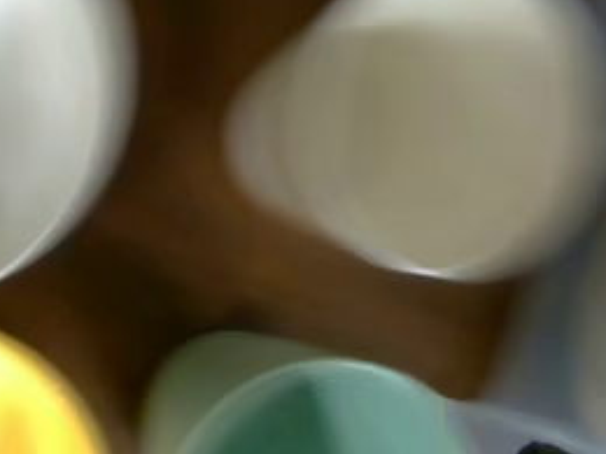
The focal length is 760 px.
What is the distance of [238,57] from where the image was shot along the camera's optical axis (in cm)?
26.2

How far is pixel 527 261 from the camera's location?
0.31 metres

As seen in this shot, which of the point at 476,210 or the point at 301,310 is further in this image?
the point at 301,310

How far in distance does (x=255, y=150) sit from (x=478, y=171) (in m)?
0.08

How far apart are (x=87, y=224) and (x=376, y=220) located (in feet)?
0.32

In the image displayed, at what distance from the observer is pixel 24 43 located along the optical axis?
225 millimetres

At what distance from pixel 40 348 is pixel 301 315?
92 millimetres

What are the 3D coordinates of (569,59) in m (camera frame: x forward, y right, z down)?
(0.212, 0.067, -0.044)

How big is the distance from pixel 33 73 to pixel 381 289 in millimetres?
145

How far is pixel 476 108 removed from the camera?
0.22m

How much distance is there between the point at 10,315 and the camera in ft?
0.77

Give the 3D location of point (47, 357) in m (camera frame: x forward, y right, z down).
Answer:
(0.240, -0.084, 0.043)

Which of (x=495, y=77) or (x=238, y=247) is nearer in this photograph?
(x=495, y=77)

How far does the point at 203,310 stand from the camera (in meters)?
0.26

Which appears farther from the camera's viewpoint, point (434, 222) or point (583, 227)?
point (583, 227)

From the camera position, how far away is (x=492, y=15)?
20.8 cm

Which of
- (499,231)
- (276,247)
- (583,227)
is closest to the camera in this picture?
(499,231)

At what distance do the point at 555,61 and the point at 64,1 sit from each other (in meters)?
0.14

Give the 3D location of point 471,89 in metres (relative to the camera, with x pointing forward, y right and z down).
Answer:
(0.221, 0.045, -0.038)

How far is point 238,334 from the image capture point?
26.0 cm

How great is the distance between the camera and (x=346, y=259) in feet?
0.92

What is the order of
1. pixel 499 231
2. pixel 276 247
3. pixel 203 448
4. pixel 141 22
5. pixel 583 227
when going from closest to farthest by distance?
pixel 203 448 → pixel 499 231 → pixel 141 22 → pixel 276 247 → pixel 583 227

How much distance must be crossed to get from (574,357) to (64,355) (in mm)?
196
